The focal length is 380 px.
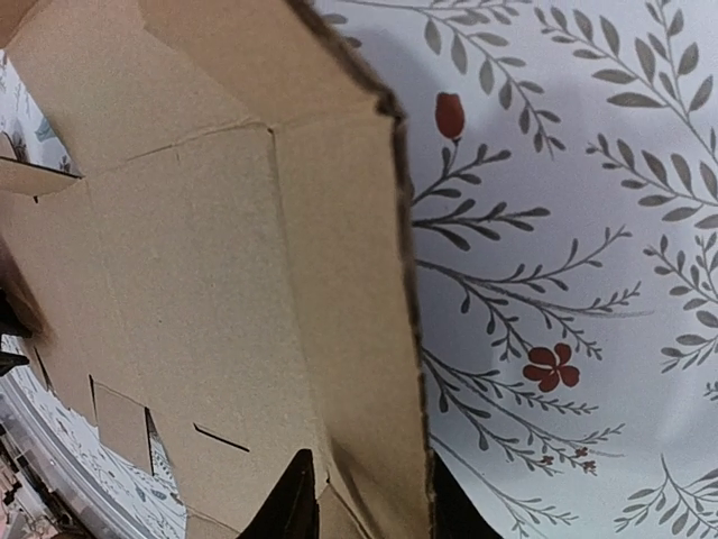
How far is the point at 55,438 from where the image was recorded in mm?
309

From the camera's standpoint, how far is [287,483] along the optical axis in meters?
0.07

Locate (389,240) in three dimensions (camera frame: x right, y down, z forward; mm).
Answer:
(7, -6, 87)

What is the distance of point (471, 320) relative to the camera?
0.287 ft

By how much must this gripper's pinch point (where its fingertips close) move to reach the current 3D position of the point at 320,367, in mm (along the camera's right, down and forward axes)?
(-13, -24, 13)

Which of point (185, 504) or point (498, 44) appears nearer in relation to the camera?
point (498, 44)

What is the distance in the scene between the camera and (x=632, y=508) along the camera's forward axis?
0.283 feet

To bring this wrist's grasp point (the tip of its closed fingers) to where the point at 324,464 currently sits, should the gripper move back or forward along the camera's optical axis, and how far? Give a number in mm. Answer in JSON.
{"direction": "forward", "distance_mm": 28}

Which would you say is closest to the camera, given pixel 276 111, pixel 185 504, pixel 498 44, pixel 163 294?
pixel 498 44

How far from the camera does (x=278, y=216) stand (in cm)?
9.5

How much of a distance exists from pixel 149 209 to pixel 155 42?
54mm

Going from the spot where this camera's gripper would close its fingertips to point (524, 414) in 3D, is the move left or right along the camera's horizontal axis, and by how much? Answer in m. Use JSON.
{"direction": "right", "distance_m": 0.042}

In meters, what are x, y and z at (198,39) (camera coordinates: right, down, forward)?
(-0.044, -0.061, 0.084)

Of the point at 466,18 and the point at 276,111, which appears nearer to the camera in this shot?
the point at 466,18

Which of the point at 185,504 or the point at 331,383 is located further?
the point at 185,504

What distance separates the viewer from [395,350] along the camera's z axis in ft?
0.32

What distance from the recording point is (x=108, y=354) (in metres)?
0.16

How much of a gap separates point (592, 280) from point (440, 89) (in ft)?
0.17

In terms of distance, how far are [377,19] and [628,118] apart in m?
0.06

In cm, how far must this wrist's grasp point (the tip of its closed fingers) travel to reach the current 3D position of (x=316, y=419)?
2.6

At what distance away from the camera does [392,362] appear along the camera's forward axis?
0.10 metres

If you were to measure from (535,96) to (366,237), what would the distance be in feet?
0.16

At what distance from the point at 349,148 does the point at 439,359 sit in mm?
56

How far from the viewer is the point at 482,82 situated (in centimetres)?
7.0

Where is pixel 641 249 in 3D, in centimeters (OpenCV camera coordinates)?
(6.1, -0.4, 6.8)

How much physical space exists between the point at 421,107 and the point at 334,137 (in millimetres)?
20

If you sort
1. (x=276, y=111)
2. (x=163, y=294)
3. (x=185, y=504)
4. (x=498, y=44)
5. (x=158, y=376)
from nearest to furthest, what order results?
(x=498, y=44) < (x=276, y=111) < (x=163, y=294) < (x=158, y=376) < (x=185, y=504)
